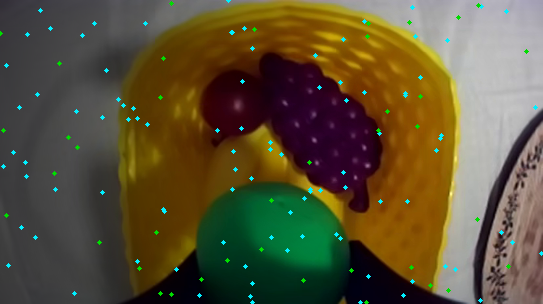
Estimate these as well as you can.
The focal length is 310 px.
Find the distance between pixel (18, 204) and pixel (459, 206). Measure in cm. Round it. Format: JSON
{"value_cm": 55}
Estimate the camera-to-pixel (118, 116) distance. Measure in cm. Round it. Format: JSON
{"value_cm": 29}
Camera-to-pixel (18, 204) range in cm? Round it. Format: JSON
{"value_cm": 33}
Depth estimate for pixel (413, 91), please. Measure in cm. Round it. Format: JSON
{"value_cm": 19}
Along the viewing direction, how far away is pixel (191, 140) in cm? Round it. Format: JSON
{"value_cm": 25}
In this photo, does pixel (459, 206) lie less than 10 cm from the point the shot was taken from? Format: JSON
{"value": false}
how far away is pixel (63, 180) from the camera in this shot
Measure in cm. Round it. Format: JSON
{"value_cm": 31}
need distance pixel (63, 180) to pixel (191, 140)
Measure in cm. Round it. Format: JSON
{"value_cm": 20}
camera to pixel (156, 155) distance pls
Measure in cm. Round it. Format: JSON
{"value_cm": 21}
